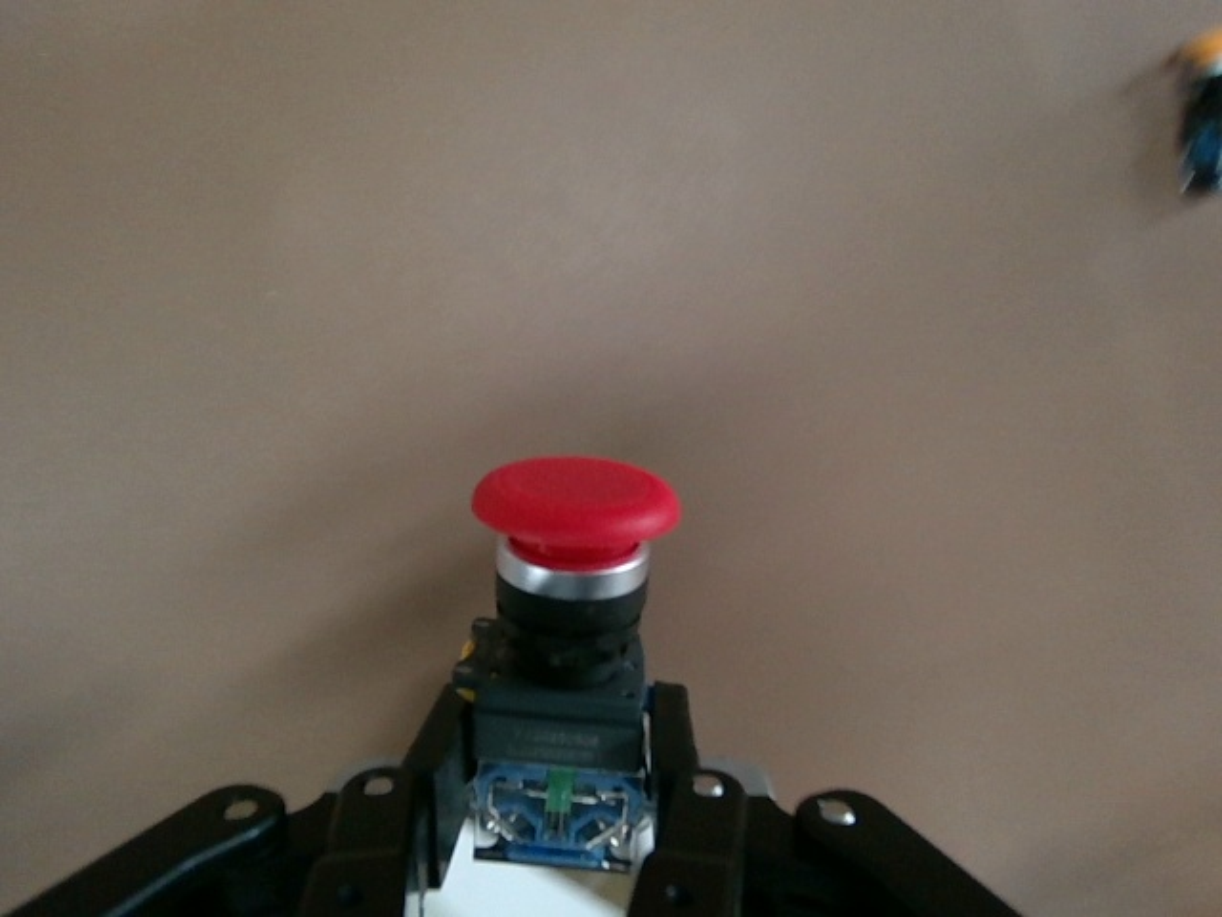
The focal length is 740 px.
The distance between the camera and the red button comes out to 15 centimetres.
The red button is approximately 4 centimetres in width.
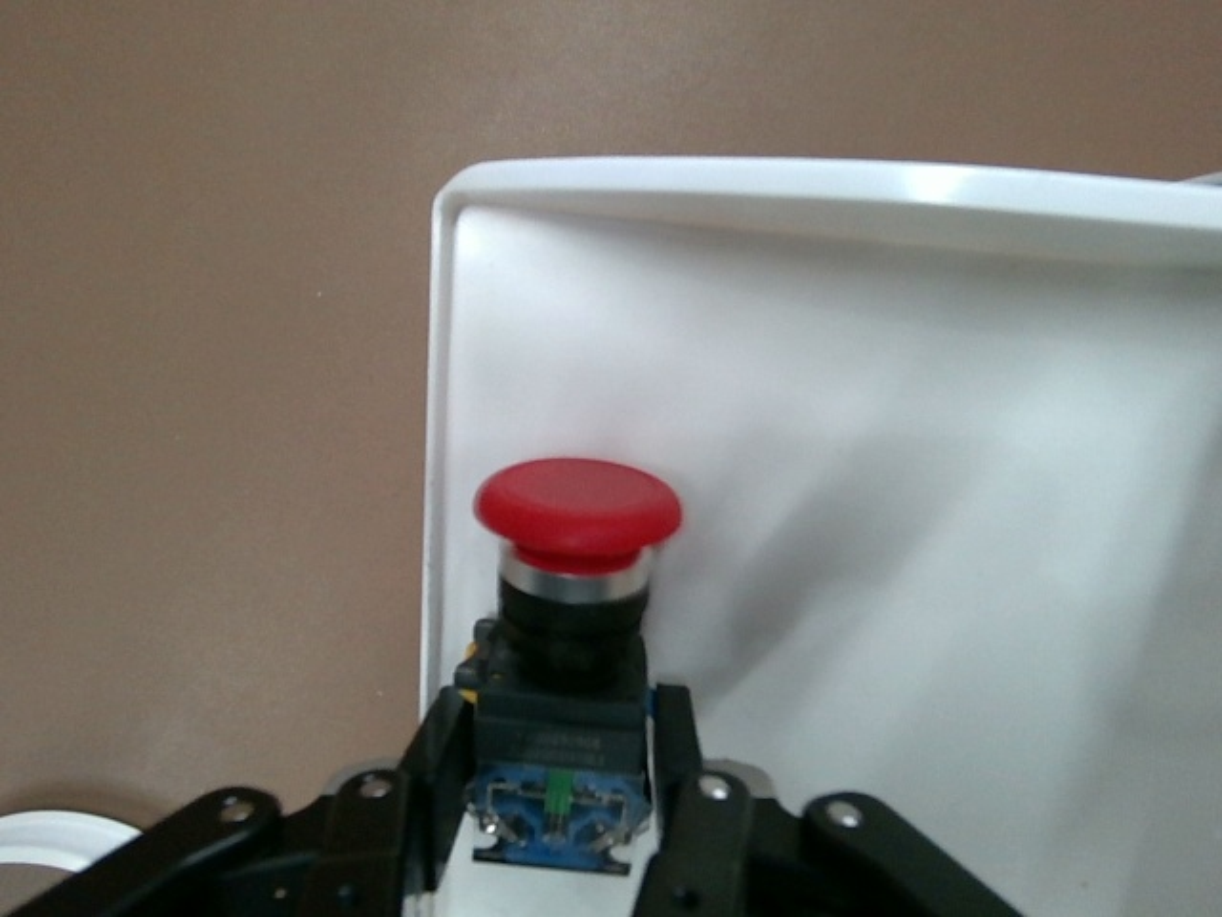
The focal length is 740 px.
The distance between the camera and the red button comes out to 13 centimetres.
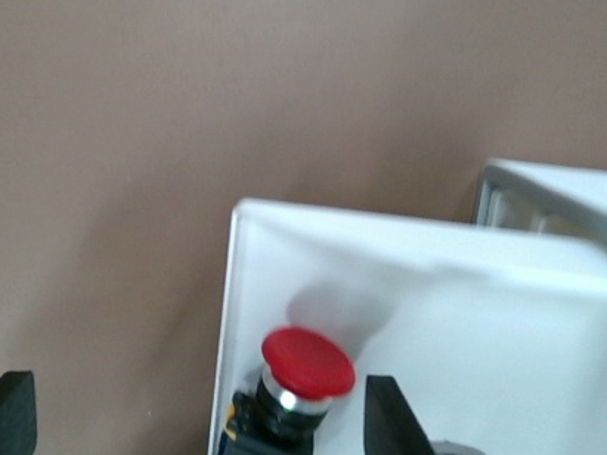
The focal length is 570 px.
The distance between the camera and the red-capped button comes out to 21 centimetres.
